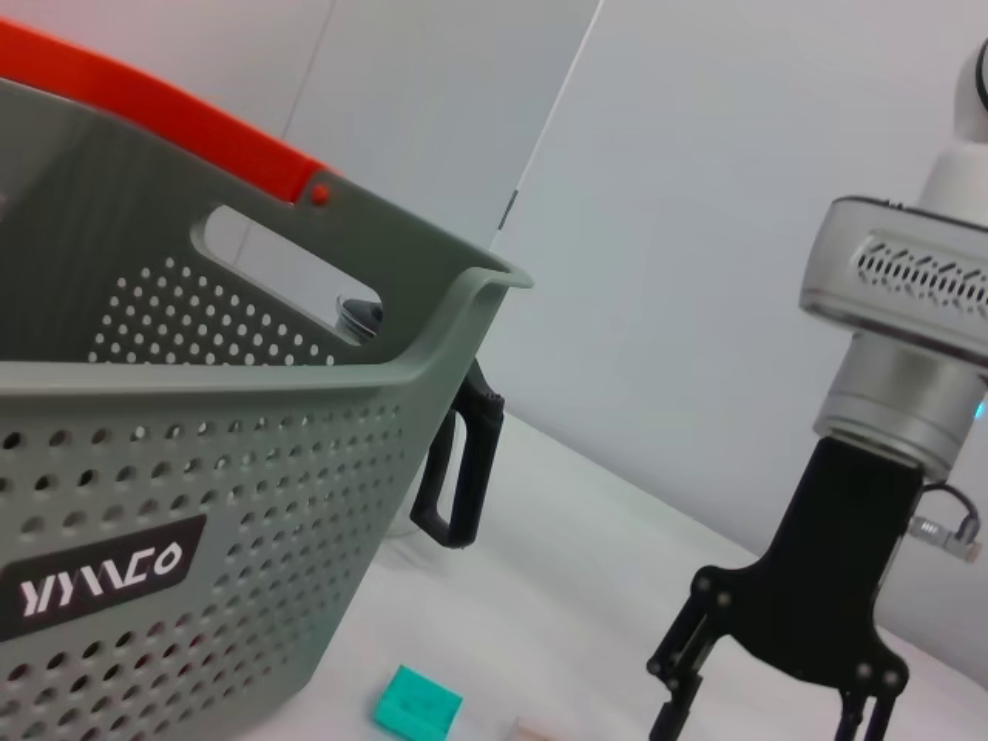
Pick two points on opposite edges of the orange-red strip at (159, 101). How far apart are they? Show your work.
True size: about 2.3 cm
Edge pixels: (147, 129), (167, 84)
Size in pixels = sqrt((167 - 147)^2 + (129 - 84)^2) = 49 px
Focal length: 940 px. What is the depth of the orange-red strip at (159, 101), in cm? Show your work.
Depth = focal length * true size / size in pixels = 940 * 2.3 / 49 = 44.1 cm
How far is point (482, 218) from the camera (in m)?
0.905
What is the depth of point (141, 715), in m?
0.270
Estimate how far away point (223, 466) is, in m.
0.242
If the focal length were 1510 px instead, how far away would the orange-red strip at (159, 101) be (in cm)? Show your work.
Depth = focal length * true size / size in pixels = 1510 * 2.3 / 49 = 70.9 cm
